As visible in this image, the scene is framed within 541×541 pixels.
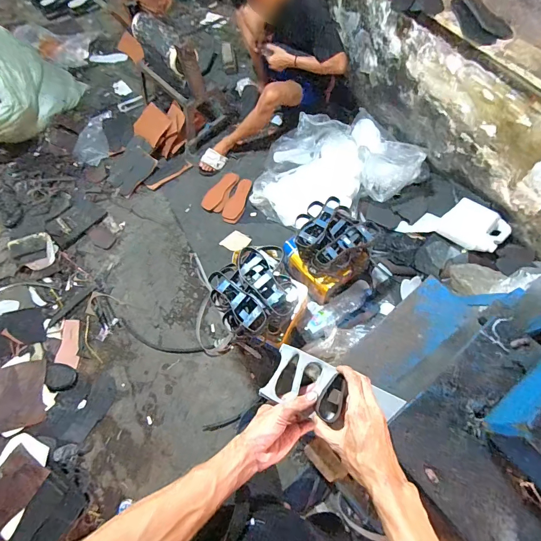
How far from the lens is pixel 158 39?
1.556 meters

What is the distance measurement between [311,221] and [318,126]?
2.433 feet

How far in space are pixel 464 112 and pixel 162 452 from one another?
5.649 feet

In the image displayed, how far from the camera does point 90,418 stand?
53.14 inches

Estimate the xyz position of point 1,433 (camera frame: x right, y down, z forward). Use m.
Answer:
(-0.981, 0.595, 1.266)

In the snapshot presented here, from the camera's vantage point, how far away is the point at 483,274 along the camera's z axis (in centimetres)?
131.9

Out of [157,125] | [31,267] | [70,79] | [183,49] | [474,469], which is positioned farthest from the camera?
[70,79]

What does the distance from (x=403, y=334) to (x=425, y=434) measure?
23.5 cm

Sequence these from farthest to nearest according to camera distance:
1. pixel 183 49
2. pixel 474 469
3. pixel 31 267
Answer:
1. pixel 31 267
2. pixel 183 49
3. pixel 474 469

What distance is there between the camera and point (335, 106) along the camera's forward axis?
1819 mm

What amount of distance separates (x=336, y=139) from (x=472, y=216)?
2.196ft

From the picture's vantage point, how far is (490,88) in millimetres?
1169

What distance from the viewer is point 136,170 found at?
182.3cm

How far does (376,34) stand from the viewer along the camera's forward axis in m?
1.462

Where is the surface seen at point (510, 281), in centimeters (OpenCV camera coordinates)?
(80.6, 3.7, 116.6)

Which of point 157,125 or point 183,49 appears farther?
point 157,125

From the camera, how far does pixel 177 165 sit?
1.803 metres

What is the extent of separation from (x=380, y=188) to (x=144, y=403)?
133.2cm

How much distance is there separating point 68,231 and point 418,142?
1.706 meters

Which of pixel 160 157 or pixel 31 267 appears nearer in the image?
pixel 31 267

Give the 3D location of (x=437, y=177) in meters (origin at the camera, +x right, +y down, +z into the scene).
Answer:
(0.760, -0.424, 1.575)

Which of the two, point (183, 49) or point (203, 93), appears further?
point (203, 93)

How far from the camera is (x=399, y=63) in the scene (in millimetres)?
1457
